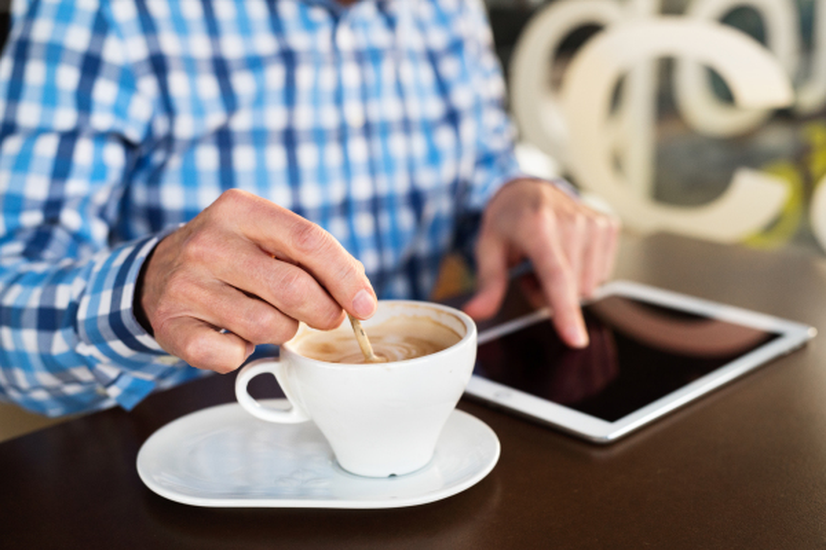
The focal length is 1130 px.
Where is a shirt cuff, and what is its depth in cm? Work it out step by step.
Pixel: (120, 326)
Endpoints: (114, 249), (127, 409)
Apparent size = sqrt((127 - 114)^2 + (409 - 249)^2) = 161 px
True size ≈ 9.5 cm
Distance = focal length * true size / apparent size = 1130 * 9.5 / 161 = 66.7 cm
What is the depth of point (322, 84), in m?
0.943
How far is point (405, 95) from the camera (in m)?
1.017
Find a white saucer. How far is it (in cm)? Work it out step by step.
Pixel: (298, 465)
Endpoints: (138, 459), (490, 468)
Apparent size = sqrt((490 - 138)^2 + (468 - 459)^2) = 352 px
True size ≈ 18.1 cm
Distance = focal length * true size / apparent size = 1130 * 18.1 / 352 = 58.1 cm
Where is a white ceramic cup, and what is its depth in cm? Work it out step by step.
Pixel: (373, 395)
Endpoints: (252, 414), (470, 376)
Apparent size = sqrt((470 - 252)^2 + (414 - 376)^2) = 221 px
True size ≈ 10.9 cm
Distance = focal length * true size / apparent size = 1130 * 10.9 / 221 = 55.7 cm
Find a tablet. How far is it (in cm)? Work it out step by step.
Pixel: (627, 358)
Endpoints: (467, 388), (814, 330)
Apparent size = sqrt((814 - 467)^2 + (388 - 330)^2) = 352 px
True size ≈ 22.0 cm
Distance = focal length * true size / apparent size = 1130 * 22.0 / 352 = 70.6 cm
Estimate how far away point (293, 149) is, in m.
0.929
